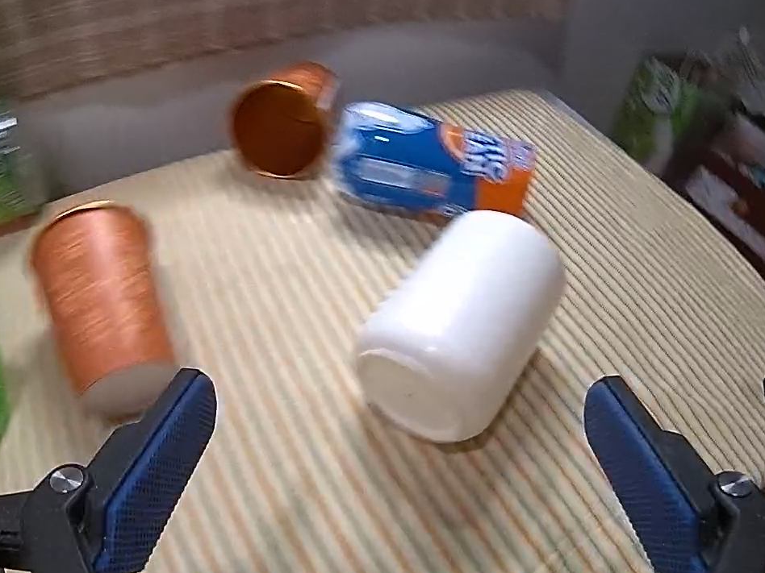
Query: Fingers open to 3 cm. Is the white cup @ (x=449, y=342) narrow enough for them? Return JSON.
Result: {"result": false}
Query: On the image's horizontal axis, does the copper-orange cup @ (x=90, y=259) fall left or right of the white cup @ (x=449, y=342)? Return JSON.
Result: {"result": "left"}
